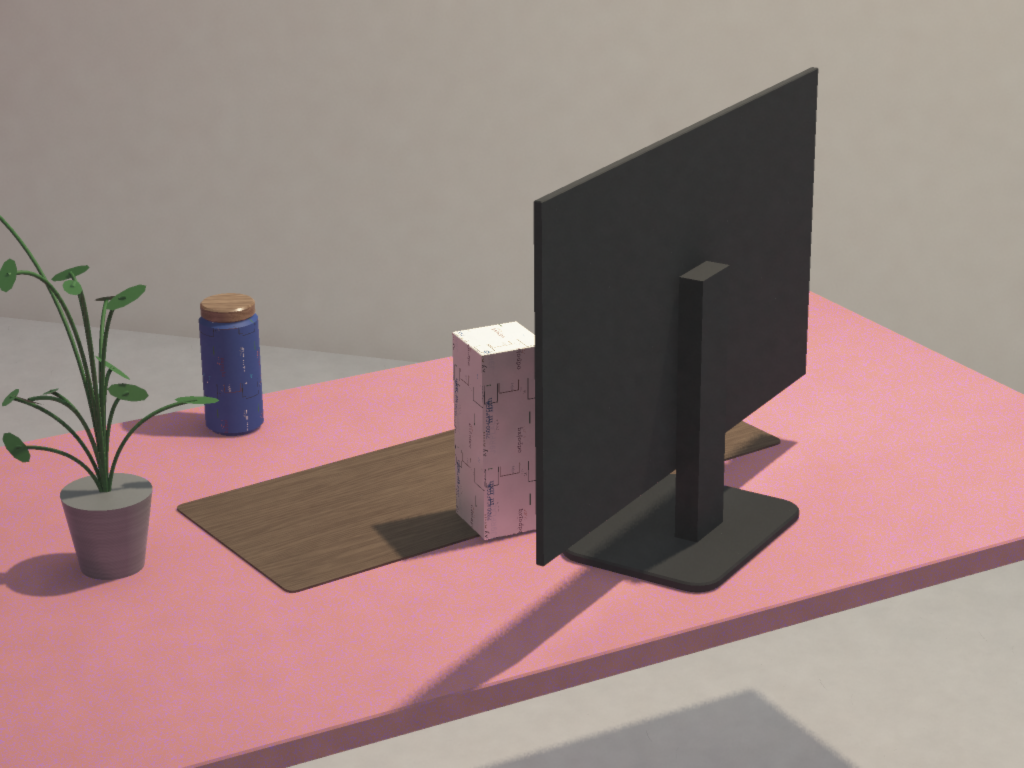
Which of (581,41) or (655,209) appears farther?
(581,41)

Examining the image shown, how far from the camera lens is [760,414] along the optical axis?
2495mm

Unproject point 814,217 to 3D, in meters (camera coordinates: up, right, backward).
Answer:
(0.340, 0.617, -4.516)

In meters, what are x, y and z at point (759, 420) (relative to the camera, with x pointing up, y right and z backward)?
(-0.041, 0.277, -2.479)

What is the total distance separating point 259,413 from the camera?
2.458 m

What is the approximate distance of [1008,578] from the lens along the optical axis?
3.904 meters

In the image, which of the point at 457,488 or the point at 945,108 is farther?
the point at 945,108

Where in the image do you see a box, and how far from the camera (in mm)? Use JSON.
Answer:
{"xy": [495, 428], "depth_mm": 2154}

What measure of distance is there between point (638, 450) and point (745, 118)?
1.123ft

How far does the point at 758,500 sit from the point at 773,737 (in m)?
1.239

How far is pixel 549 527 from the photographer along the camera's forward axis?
195.6 centimetres

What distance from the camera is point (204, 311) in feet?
7.897

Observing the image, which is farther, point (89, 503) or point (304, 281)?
point (304, 281)

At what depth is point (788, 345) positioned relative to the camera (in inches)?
91.85

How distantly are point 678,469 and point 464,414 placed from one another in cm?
21.8

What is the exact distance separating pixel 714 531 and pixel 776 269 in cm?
28.4

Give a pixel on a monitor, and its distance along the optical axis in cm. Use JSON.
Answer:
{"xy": [671, 340], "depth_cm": 209.3}

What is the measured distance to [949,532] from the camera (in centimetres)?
220.4

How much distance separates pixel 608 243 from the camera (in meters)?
1.950
